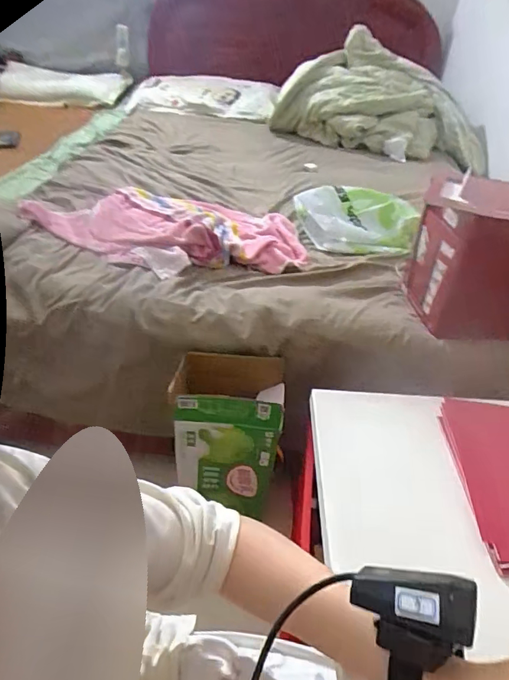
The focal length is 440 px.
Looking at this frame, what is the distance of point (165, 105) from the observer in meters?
2.030

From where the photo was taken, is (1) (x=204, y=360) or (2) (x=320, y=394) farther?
(1) (x=204, y=360)

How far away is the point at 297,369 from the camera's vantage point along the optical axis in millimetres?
808

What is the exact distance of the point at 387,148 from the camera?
166.6 centimetres

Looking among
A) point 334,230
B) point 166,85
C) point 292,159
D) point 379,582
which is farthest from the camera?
point 166,85

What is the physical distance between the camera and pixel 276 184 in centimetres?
142.0

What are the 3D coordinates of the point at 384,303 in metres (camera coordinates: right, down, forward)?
(0.265, -0.074, 0.892)

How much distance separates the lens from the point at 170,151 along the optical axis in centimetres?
160.5

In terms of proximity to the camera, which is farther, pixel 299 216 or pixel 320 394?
pixel 299 216

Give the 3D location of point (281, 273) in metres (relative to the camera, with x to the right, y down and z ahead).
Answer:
(0.058, -0.143, 0.940)

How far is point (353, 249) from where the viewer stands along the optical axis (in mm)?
1084

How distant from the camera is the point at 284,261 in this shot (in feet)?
3.113

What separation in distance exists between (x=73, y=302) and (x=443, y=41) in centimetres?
214.5

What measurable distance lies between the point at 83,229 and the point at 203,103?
1.317 meters

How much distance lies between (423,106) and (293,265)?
1.161 metres

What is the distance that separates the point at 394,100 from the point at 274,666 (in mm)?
1816

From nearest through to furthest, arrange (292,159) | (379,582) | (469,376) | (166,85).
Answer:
(379,582) → (469,376) → (292,159) → (166,85)

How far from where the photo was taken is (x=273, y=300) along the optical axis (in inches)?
32.79

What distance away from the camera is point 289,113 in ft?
5.979

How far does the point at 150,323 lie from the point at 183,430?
7.97 inches

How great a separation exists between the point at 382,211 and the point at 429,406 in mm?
734

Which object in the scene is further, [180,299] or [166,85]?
[166,85]

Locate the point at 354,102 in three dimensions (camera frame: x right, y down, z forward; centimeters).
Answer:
(38.3, -90.9, 166.9)
